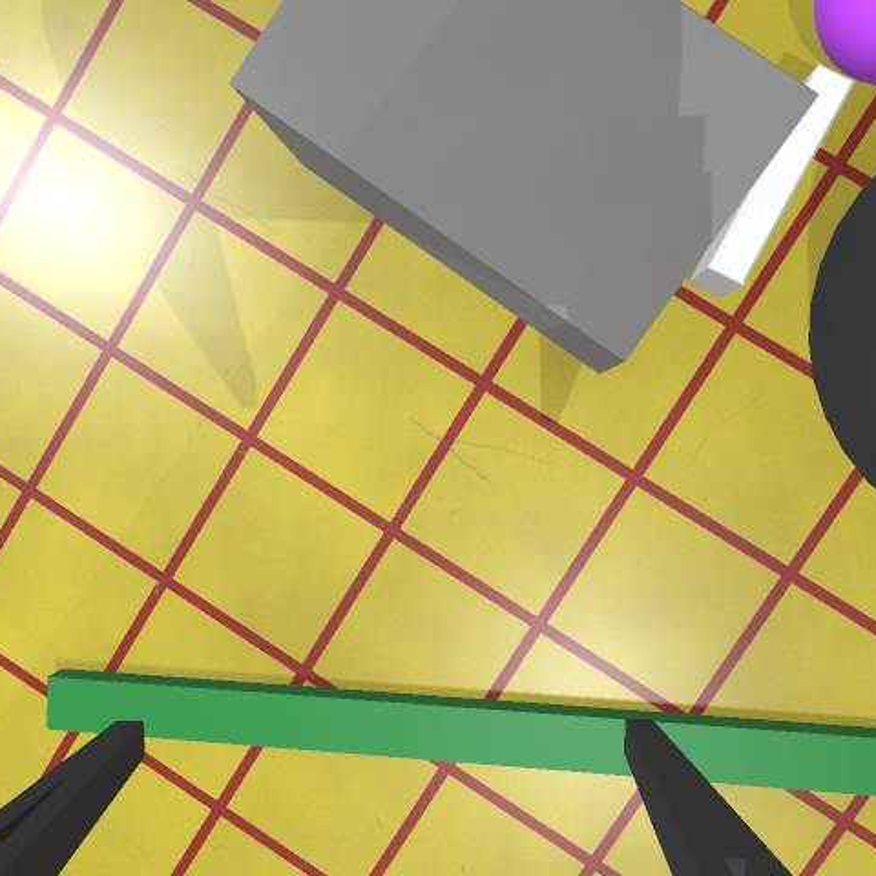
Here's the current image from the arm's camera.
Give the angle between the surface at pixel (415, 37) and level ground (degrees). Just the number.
0
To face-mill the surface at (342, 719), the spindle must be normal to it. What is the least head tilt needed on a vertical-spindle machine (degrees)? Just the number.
0
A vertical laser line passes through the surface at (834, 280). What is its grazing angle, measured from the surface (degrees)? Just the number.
0
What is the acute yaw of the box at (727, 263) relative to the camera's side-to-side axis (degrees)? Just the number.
62
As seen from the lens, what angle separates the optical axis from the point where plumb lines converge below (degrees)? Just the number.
7
